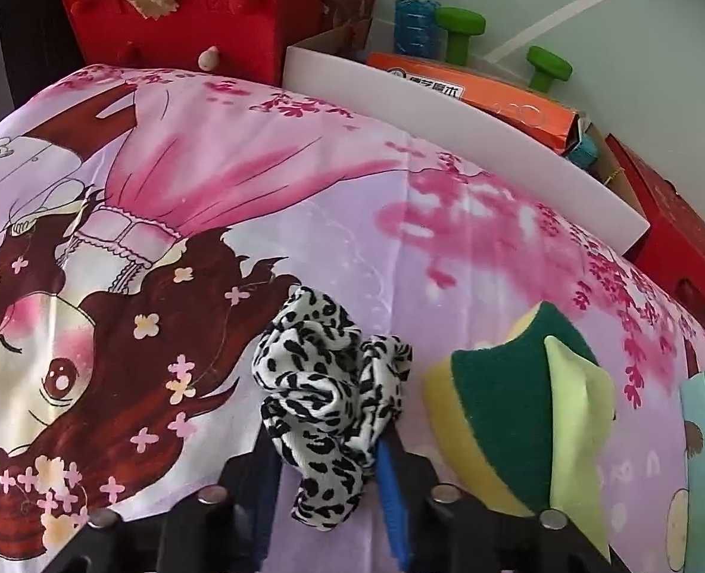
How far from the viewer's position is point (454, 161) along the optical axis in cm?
29.6

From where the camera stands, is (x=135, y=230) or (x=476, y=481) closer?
(x=476, y=481)

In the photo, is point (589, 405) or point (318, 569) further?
point (589, 405)

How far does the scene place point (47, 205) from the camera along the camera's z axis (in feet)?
0.53

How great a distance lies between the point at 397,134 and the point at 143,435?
0.29 meters

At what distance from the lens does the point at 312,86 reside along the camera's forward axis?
326 mm

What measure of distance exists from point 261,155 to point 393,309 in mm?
139

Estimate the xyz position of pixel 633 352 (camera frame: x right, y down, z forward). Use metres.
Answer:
(0.223, 0.042, 0.222)

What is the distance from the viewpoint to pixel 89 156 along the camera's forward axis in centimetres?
19.1

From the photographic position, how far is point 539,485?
115mm

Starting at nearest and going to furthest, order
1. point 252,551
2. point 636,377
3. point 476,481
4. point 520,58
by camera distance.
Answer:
point 252,551
point 476,481
point 636,377
point 520,58

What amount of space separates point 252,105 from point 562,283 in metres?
0.28

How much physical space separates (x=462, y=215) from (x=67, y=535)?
28.2cm

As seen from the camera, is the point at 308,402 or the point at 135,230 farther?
the point at 135,230

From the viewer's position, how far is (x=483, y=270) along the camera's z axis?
0.22 metres

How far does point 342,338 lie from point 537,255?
0.19 m

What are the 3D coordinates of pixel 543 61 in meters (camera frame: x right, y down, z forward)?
(0.291, -0.349, 0.422)

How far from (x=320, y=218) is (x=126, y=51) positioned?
364 mm

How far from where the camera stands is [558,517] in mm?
64

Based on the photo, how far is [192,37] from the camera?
295mm

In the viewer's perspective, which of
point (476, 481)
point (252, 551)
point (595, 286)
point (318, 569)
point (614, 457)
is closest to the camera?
point (252, 551)

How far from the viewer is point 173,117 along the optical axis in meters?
0.24

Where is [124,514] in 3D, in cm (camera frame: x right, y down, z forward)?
(-8.3, 8.1, 9.4)
